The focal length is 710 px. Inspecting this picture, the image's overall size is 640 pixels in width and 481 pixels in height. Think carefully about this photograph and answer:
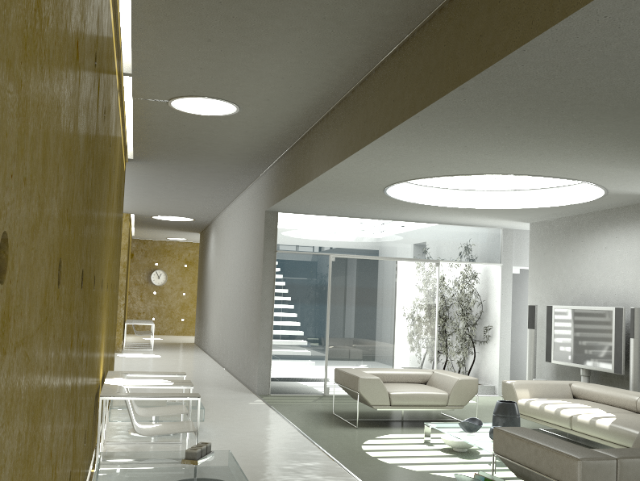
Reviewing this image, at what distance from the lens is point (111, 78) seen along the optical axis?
488cm

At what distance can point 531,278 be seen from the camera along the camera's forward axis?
34.8ft

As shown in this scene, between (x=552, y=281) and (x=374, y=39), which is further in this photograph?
(x=552, y=281)

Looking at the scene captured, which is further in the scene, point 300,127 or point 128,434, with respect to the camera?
point 300,127

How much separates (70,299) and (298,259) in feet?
26.3

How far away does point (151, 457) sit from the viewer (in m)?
4.78

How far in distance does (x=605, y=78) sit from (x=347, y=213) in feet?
21.8

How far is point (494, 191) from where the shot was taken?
30.7ft

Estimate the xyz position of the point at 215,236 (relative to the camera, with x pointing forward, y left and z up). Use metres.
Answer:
(17.26, 2.51, 0.09)

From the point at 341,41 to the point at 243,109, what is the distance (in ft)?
7.25

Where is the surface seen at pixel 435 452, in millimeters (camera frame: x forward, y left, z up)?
(6786, -1108, -2026)

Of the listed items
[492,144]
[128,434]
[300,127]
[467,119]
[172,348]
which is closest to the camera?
[467,119]

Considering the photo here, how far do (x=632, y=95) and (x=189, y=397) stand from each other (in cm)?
360

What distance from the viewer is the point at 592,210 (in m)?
9.14

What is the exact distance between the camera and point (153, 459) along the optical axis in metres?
4.73

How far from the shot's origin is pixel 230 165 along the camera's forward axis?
10347mm

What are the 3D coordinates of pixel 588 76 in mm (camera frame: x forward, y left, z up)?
(3981, -1493, 910)

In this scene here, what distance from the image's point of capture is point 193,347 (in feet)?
64.0

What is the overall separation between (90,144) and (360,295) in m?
7.85

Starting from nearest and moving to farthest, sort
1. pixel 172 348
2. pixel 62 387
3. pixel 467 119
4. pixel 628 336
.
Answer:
pixel 62 387
pixel 467 119
pixel 628 336
pixel 172 348

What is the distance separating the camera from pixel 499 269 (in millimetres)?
11590

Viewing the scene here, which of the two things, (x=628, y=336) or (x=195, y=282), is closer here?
(x=628, y=336)

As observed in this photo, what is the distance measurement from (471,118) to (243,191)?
8198 millimetres
